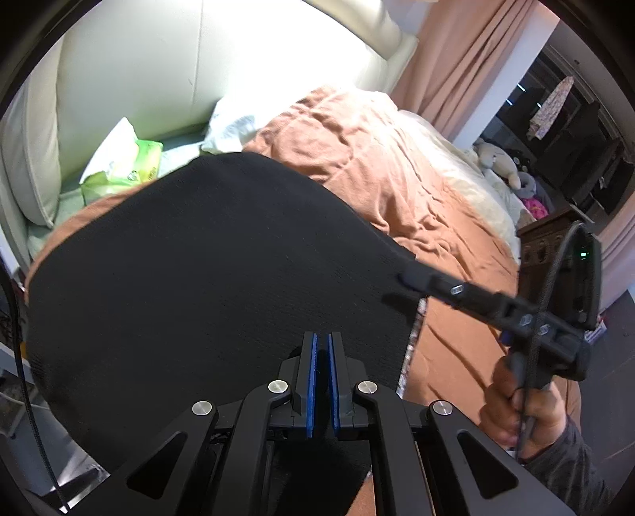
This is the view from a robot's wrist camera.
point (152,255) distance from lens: 12.7 cm
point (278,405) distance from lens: 7.2 cm
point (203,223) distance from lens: 15.4 cm
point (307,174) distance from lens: 35.3 cm
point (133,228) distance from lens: 13.1 cm
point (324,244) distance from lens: 18.6 cm
